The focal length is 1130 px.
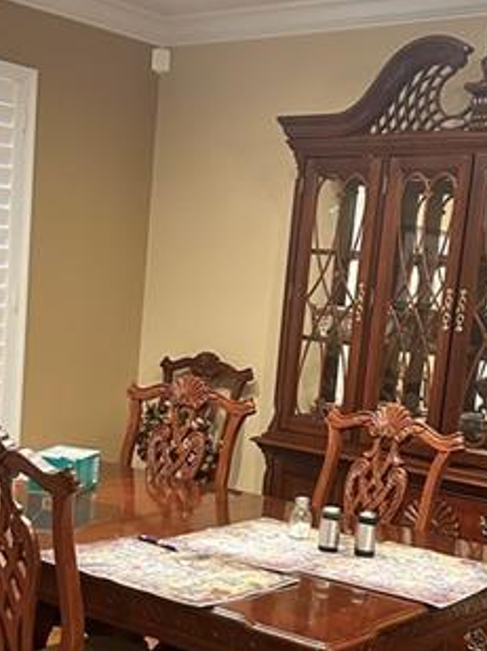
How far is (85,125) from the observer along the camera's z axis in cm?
494

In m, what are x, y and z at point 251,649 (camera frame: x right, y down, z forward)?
(0.02, 0.62, 2.09)

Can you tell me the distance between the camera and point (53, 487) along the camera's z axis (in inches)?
78.8

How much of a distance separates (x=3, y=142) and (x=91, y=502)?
6.74ft

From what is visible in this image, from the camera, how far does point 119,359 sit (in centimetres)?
519

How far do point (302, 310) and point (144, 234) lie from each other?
3.93 feet

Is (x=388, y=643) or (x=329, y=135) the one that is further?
(x=329, y=135)

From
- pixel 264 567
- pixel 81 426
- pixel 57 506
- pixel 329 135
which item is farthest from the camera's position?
pixel 81 426

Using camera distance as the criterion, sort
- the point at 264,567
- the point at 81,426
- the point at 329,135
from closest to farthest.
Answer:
the point at 264,567 → the point at 329,135 → the point at 81,426

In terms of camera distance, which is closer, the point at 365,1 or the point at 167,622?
the point at 167,622

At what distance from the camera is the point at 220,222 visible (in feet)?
16.5

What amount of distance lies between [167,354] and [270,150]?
103 centimetres

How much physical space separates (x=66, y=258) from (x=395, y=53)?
1.61 m

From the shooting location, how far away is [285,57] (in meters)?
4.86

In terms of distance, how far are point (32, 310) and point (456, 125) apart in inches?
73.9

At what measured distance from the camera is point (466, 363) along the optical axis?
3.93m

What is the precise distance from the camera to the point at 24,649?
88.0 inches

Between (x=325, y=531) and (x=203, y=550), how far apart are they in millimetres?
331

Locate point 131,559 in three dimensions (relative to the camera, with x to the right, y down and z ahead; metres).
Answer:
(-0.25, 0.52, 2.46)

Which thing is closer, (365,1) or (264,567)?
(264,567)

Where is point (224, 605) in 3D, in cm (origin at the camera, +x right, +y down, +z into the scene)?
(-4, 55, 216)

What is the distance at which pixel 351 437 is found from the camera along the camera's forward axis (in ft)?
13.7

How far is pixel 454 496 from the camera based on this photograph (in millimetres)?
3835
